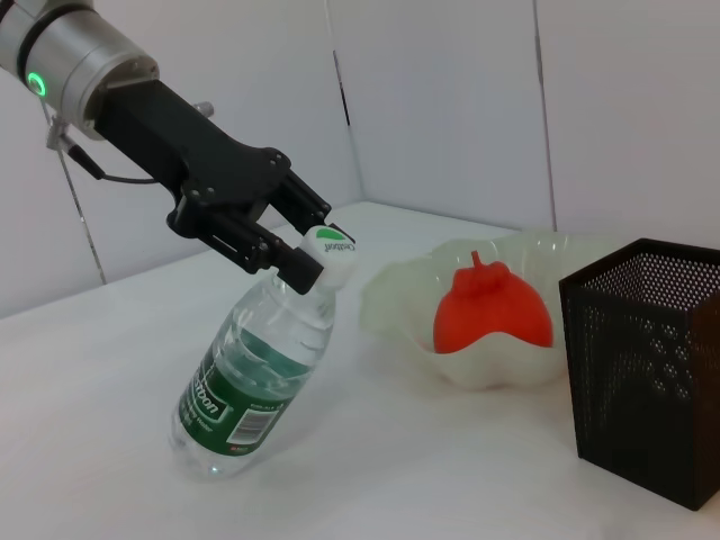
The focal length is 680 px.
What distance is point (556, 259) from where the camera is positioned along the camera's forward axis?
597 mm

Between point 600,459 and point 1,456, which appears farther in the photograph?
point 1,456

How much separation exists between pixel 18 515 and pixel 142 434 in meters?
0.096

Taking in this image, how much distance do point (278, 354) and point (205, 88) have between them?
0.636 metres

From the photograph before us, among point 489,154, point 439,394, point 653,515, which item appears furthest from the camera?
point 489,154

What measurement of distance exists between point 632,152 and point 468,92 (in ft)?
0.724

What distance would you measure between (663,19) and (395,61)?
383 mm

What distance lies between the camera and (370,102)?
3.126 feet

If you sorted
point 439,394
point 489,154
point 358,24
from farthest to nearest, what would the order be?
point 358,24
point 489,154
point 439,394

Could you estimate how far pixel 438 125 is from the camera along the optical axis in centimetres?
84.3

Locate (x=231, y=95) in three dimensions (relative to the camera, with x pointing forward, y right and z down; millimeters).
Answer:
(931, -186, -240)

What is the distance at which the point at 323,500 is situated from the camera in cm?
39.7

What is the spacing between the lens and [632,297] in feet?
1.281

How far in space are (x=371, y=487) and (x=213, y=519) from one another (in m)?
0.094

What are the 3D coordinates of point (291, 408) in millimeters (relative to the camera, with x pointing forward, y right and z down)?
(503, -56, 101)

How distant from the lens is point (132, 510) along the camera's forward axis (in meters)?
0.423

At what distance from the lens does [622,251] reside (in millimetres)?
382

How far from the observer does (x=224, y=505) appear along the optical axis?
0.410 metres

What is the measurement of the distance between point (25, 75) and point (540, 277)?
0.422 metres

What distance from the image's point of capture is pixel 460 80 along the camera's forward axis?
780mm

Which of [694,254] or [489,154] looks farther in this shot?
[489,154]

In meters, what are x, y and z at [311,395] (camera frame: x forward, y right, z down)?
(0.517, -0.043, 0.094)

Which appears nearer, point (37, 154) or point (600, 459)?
point (600, 459)
